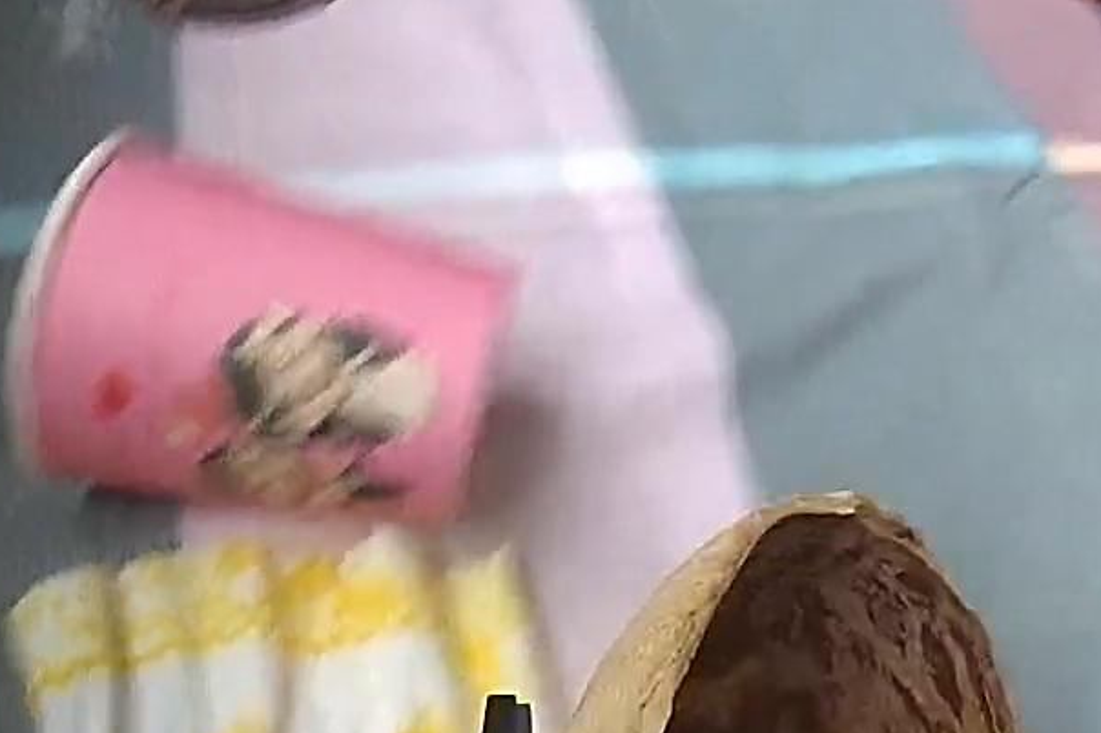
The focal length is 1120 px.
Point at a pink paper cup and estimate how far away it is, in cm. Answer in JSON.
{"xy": [206, 341], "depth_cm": 19.4}
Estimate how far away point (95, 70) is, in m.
0.307
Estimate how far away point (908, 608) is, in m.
0.147
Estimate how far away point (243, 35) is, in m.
0.325
